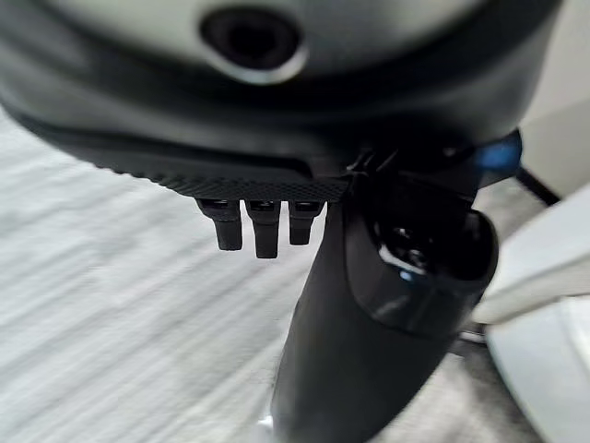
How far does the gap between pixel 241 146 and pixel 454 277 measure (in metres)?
0.058

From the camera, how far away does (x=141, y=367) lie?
518 mm

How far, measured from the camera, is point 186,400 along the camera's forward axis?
50.6 cm

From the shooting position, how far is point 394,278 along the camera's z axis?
67 mm

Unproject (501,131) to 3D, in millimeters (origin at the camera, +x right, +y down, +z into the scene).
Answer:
(44, -23, 64)

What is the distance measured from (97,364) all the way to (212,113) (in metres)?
0.645

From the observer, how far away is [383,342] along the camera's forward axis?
0.076 metres

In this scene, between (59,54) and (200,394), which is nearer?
(59,54)

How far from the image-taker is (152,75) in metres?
0.052

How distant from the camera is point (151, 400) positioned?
500mm

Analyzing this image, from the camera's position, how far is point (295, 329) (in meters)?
0.106

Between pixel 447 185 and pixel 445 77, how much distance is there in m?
0.029

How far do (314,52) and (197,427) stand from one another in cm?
60.7

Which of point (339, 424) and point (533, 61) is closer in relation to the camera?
point (533, 61)

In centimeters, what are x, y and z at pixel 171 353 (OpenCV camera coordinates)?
(-26.1, 23.1, 53.3)

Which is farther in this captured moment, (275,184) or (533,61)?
(275,184)

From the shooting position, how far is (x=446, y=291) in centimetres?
6.5

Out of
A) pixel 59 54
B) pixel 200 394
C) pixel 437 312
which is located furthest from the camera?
pixel 200 394

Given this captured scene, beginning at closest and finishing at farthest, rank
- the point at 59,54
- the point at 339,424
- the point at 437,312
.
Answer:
the point at 59,54
the point at 437,312
the point at 339,424

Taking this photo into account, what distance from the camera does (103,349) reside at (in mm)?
524

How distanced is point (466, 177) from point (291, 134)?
0.046m

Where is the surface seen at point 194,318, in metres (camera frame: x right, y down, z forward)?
(-0.229, 0.176, 0.564)

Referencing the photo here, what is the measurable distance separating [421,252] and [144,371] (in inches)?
24.11
